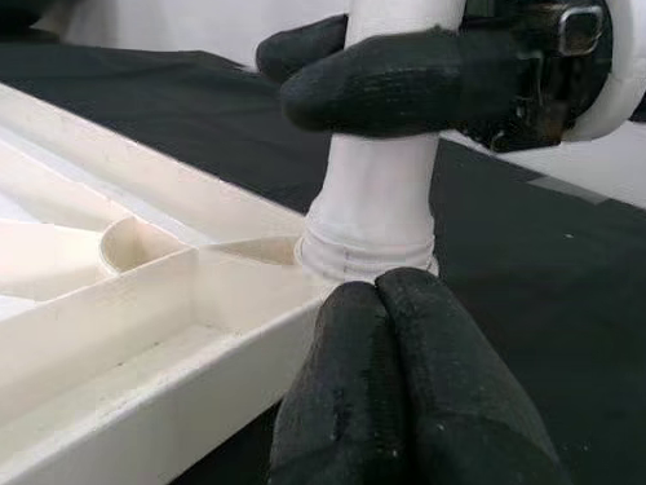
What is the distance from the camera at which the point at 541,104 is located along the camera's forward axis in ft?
0.542

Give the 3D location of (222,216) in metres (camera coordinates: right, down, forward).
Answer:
(-0.046, -0.012, 0.246)

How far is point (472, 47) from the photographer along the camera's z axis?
0.488 feet

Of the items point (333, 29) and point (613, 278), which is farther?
point (613, 278)

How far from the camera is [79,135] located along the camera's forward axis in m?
0.332

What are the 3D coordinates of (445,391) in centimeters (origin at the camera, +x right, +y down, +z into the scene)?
(1.4, 1.7, 6.1)

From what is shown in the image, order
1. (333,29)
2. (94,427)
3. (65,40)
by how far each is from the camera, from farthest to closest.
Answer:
(65,40) → (333,29) → (94,427)

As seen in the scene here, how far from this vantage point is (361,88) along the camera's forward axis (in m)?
0.143

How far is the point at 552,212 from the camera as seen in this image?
469mm

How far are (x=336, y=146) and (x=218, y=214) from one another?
0.080 m

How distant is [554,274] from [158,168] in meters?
0.263

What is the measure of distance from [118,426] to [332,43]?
0.150 meters

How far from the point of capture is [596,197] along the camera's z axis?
0.528 m

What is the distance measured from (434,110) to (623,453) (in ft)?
0.549

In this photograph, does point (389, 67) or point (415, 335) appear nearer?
point (415, 335)

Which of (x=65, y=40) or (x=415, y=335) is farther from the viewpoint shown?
(x=65, y=40)

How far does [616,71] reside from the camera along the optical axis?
0.546 ft

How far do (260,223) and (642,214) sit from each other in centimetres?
43.2

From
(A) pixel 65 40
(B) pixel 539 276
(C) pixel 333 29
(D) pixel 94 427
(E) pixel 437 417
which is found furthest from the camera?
(A) pixel 65 40

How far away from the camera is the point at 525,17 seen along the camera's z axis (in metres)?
0.167

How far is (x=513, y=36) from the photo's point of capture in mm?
162

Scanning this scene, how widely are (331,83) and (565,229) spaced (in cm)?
35.6

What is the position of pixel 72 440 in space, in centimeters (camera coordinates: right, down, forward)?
(-5.6, 4.5, 12.1)
